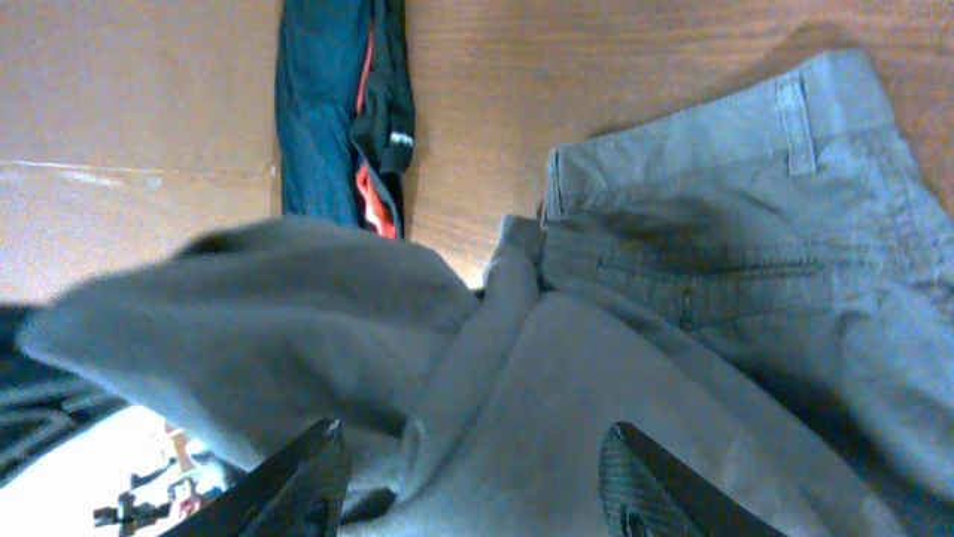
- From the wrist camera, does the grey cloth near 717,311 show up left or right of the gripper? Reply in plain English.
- The answer is right.
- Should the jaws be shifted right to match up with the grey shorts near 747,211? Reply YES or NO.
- YES
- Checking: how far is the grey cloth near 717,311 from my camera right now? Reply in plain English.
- Approximately 26.7 cm.
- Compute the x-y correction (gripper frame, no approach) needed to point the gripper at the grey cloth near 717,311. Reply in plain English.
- It's 13.5 cm to the right and 6.2 cm down.
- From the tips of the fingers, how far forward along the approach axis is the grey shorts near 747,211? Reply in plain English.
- About 17.7 cm, forward only.
